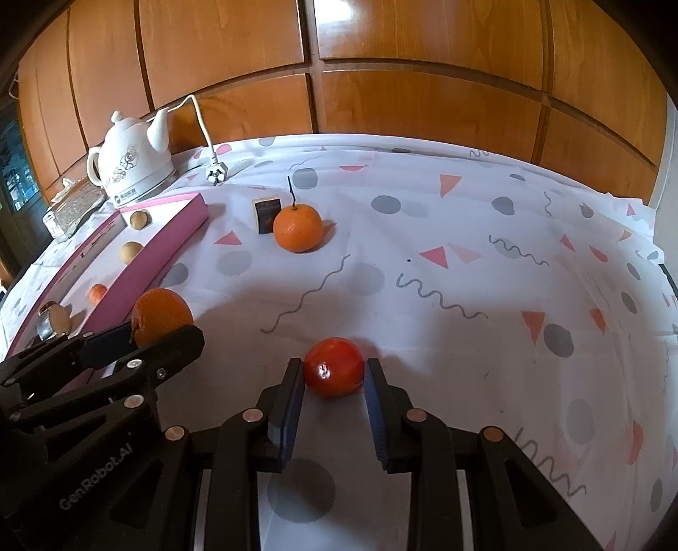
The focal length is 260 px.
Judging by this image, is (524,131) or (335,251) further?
(524,131)

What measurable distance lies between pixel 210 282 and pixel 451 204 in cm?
24.7

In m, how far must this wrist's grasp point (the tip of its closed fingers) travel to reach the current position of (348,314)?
0.04

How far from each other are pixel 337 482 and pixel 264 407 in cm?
5.1

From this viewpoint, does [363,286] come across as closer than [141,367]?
No

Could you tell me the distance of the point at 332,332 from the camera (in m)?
0.15

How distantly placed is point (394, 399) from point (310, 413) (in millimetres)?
49

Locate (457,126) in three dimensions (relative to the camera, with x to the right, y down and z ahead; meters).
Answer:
(0.198, -0.268, 0.314)

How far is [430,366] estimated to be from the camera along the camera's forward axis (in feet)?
0.44

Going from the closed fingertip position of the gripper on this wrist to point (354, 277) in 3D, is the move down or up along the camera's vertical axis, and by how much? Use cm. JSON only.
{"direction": "up", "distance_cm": 4.9}

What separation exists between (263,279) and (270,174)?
0.18 m

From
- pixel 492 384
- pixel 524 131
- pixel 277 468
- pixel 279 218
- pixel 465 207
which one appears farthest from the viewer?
pixel 524 131

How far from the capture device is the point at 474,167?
12.14 inches

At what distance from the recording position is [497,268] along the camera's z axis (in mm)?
184

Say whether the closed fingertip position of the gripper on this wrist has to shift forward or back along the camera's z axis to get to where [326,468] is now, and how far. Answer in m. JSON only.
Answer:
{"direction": "back", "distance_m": 0.030}

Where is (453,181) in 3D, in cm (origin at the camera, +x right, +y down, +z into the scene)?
(13.1, -12.4, 24.1)

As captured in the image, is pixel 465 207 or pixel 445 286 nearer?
pixel 445 286

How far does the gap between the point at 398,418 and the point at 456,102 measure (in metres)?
0.43

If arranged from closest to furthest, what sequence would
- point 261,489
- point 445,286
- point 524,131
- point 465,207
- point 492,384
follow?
point 261,489, point 492,384, point 445,286, point 465,207, point 524,131

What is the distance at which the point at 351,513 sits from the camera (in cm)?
8.3

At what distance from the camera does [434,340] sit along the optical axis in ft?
0.47

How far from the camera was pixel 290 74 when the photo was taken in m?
0.31

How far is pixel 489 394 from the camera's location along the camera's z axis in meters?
0.12

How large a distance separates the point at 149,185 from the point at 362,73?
403mm

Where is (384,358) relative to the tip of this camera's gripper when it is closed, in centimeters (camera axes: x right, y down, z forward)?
(2.7, -0.2, 1.1)

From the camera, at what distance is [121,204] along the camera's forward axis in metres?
0.34

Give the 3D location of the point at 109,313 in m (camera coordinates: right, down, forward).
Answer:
(-0.170, 0.013, 0.144)
